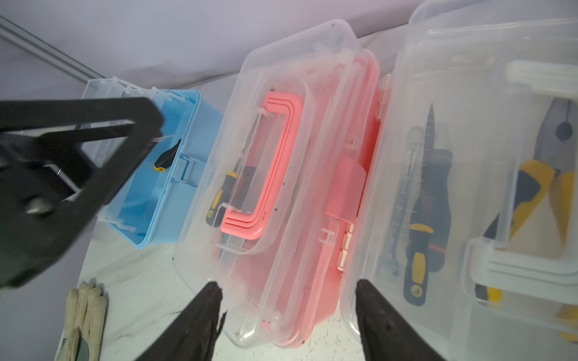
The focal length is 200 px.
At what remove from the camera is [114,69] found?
51.5 centimetres

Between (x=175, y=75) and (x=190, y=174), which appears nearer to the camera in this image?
(x=190, y=174)

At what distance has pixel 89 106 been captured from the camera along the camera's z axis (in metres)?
0.11

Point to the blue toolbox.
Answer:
(150,212)

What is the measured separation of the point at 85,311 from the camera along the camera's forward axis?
0.44 meters

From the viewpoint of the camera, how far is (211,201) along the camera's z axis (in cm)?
20.7

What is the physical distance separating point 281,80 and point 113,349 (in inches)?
21.49

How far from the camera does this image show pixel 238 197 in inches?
7.47

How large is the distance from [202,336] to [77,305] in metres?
0.61

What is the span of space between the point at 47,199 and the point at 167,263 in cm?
34.0

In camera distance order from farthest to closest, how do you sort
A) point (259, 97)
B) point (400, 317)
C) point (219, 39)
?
point (219, 39), point (259, 97), point (400, 317)

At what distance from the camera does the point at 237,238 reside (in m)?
0.18

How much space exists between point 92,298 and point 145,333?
0.17 m

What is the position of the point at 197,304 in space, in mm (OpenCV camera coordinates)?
(-34, 46, 79)

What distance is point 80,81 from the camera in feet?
1.70

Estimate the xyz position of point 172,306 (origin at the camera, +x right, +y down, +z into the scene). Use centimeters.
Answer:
(-19.7, 20.9, 35.4)

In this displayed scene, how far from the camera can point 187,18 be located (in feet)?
1.17

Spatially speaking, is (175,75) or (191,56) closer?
(191,56)
